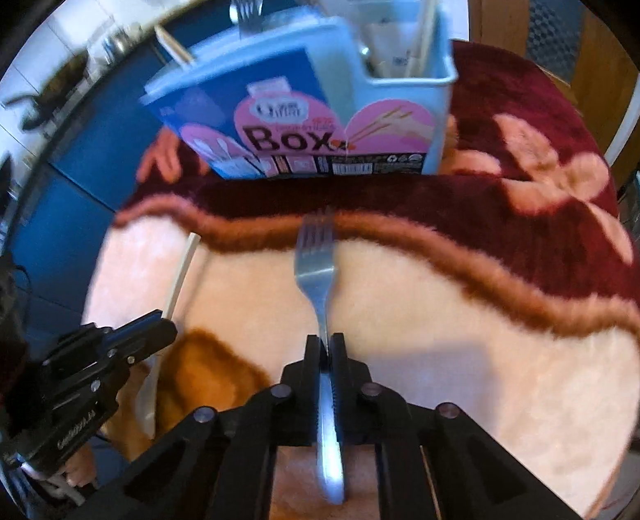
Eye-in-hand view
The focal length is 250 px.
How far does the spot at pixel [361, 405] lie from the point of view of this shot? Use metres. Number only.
0.071
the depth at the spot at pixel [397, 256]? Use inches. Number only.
5.3
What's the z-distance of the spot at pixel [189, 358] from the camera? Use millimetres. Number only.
148
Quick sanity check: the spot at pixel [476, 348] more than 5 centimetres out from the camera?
Yes
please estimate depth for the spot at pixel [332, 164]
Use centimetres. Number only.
15.7
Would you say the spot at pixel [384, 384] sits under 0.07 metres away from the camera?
No
